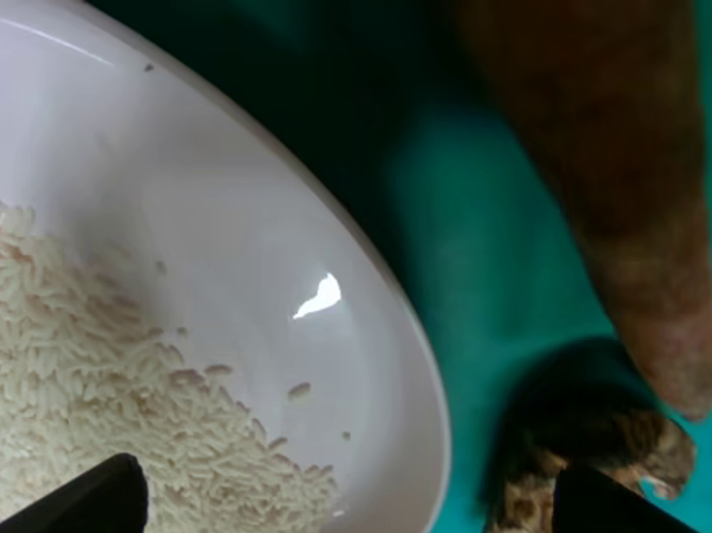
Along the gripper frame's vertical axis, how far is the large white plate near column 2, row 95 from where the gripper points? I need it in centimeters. up: 6.4 cm
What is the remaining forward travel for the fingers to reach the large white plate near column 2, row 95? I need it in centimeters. about 2.1 cm
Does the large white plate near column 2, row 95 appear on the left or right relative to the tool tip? left
